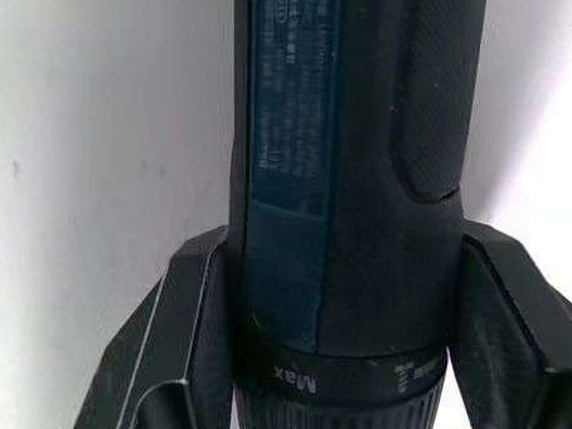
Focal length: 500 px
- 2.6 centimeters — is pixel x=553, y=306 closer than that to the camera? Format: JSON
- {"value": false}
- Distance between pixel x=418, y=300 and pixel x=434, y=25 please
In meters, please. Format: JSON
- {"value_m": 0.038}
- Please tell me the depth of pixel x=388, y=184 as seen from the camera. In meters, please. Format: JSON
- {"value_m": 0.066}
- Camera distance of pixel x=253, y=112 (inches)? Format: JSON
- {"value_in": 2.7}
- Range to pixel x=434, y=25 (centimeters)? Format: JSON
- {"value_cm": 6.3}
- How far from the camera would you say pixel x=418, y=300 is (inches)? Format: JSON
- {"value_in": 2.9}
